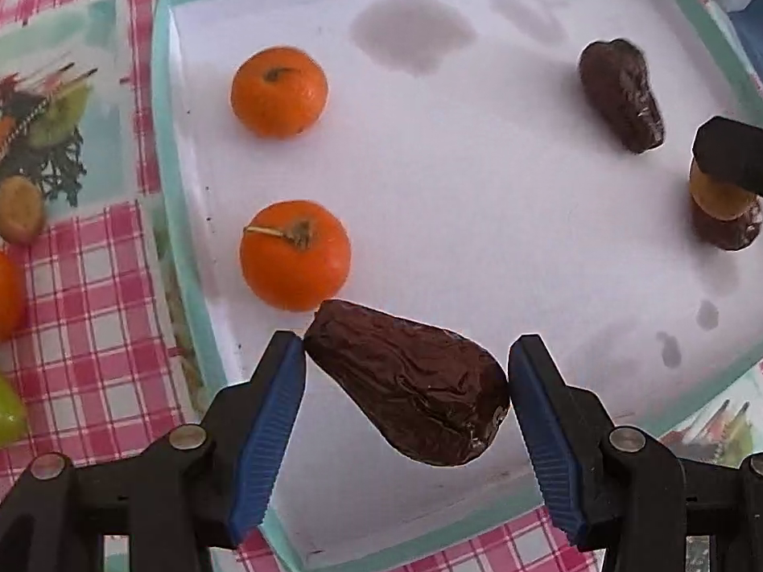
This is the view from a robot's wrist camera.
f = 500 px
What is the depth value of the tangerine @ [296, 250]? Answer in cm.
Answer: It's 15 centimetres away.
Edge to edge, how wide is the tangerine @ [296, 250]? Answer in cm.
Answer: Around 3 centimetres across.
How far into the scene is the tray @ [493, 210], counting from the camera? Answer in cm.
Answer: Close to 20 centimetres.
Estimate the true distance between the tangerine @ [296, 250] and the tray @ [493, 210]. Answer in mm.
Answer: My estimate is 86 millimetres.
